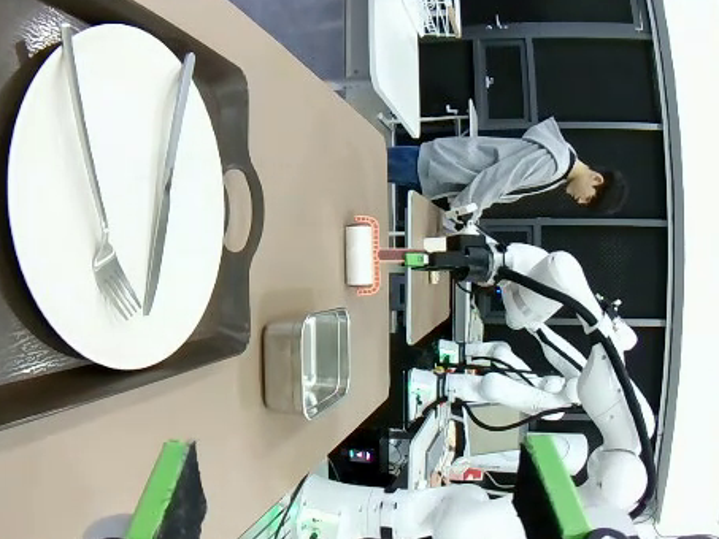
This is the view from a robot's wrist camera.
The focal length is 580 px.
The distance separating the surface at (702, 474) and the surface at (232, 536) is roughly 4596 mm.
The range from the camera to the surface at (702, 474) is 3871 mm.
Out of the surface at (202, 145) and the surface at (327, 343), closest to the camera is the surface at (202, 145).
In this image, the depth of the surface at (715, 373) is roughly 3866 mm.
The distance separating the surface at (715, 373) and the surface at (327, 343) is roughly 4221 mm.
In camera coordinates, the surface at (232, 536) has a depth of 574 mm.
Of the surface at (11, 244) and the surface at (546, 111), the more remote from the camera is the surface at (546, 111).
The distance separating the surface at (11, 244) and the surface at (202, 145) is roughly 221 mm.
